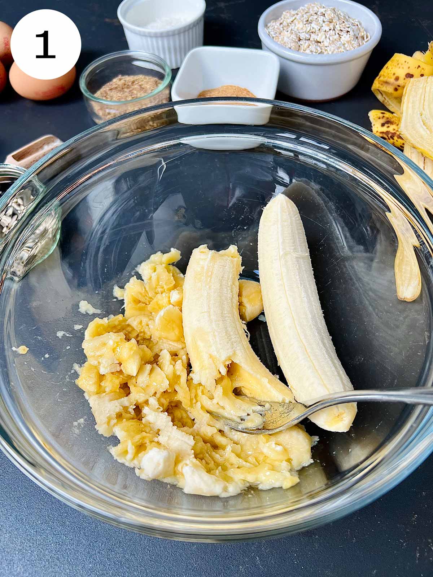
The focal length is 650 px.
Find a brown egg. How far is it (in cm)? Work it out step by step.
Position in the image: (40, 85)
Edges: (10, 82), (71, 85)
Span in the image = sqrt((71 - 10)**2 + (85 - 82)**2) = 61 px
Real span ~ 5.4 cm
Distance from the camera = focal length * real span / span in the image = 650 * 5.4 / 61 = 57.5 cm
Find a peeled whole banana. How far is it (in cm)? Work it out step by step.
Position in the image: (298, 315)
Edges: (270, 202), (329, 429)
Span in the image = sqrt((329 - 270)**2 + (429 - 202)**2) = 235 px
Real span ~ 14.6 cm
Distance from the camera = focal length * real span / span in the image = 650 * 14.6 / 235 = 40.4 cm
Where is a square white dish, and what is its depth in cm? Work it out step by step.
Position in the image: (221, 74)
Edges: (171, 92), (278, 76)
Span in the image = sqrt((278 - 171)**2 + (92 - 76)**2) = 108 px
Real span ~ 9.1 cm
Distance from the camera = focal length * real span / span in the image = 650 * 9.1 / 108 = 54.8 cm
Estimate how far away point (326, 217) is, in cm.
44.2
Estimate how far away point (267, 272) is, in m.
0.42
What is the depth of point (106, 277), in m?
0.44
